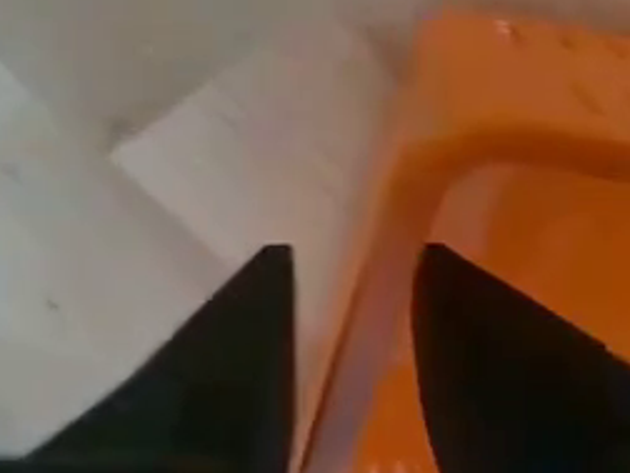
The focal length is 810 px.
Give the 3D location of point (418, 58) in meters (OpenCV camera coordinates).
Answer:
(0.015, -0.026, 0.115)

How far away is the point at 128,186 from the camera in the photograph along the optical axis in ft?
0.44

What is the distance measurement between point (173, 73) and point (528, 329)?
0.07 metres

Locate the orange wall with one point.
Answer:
(373, 336)

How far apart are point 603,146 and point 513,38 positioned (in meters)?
0.03

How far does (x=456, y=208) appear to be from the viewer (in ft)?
0.43

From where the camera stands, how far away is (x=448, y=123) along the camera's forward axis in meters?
0.09

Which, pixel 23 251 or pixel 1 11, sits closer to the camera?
pixel 1 11

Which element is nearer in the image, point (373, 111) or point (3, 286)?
point (373, 111)

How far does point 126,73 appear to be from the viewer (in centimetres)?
12.0

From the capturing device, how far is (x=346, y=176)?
0.432 feet

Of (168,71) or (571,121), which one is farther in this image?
(168,71)

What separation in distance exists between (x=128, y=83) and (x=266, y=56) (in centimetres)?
2.2

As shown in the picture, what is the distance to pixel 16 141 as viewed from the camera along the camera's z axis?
128mm

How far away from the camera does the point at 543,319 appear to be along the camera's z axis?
0.08 meters

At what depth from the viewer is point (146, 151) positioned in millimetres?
129

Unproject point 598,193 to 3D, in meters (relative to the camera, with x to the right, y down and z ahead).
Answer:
(0.045, -0.007, 0.130)

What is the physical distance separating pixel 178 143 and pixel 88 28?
0.075ft
